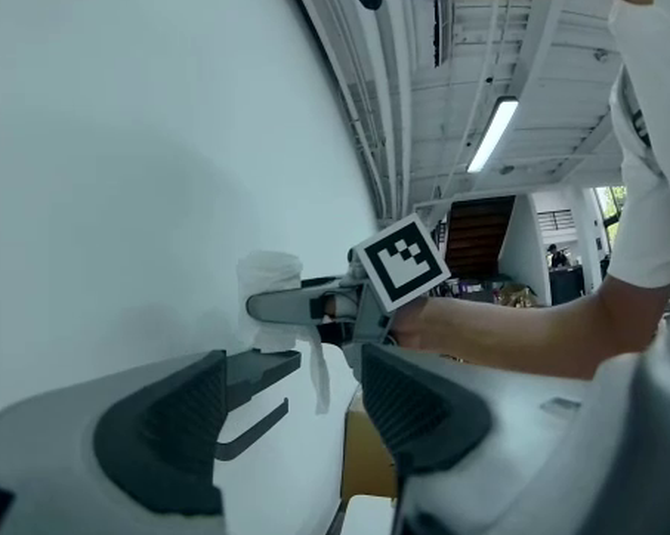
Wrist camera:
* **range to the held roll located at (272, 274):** 23.5 cm
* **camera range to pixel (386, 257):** 19.3 cm
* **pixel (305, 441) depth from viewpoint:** 51.4 cm
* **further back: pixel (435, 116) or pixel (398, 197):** Pixel (398, 197)
